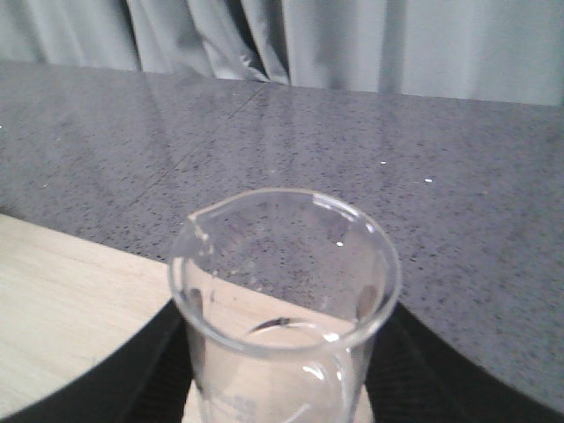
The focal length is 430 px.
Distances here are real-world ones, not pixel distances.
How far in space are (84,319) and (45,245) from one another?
8.1cm

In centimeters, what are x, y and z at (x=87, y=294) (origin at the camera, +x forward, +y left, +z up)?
(24.5, 11.1, -5.2)

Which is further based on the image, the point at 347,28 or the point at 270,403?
the point at 347,28

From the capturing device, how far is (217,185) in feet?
1.183

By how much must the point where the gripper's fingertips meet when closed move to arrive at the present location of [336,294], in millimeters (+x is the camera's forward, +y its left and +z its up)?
(3, -13, 6)

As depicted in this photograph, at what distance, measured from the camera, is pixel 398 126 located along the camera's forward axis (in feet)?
1.381

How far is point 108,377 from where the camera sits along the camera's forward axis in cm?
7.3

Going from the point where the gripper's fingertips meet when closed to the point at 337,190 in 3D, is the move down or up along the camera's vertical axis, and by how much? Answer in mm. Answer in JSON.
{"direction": "up", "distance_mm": 41}

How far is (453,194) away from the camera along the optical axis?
0.325 m

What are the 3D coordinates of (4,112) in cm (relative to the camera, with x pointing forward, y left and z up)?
(53.1, 34.2, 11.0)

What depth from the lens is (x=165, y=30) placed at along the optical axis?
0.552 m

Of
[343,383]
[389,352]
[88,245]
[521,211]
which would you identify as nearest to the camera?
[389,352]

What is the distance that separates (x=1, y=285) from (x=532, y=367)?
0.954 feet

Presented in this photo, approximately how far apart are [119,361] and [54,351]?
0.546ft

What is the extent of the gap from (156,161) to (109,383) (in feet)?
1.149

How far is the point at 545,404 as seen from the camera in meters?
0.193

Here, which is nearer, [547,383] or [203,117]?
[547,383]

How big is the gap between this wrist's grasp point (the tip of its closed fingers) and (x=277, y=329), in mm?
6

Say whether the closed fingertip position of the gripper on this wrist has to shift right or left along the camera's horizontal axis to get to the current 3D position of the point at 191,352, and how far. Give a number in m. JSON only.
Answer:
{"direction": "left", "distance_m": 0.022}

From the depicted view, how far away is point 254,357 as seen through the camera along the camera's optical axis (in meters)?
0.073

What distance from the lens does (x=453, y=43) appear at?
44.2cm

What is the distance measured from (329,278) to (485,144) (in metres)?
0.318

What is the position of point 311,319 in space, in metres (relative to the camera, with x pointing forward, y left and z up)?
(0.124, -0.008, -0.034)

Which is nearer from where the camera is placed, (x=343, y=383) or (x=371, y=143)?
(x=343, y=383)

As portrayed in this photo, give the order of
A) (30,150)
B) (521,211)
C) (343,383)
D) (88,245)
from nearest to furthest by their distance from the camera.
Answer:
1. (343,383)
2. (88,245)
3. (521,211)
4. (30,150)

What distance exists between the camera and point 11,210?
0.354 meters

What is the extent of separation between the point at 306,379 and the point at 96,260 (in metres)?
0.206
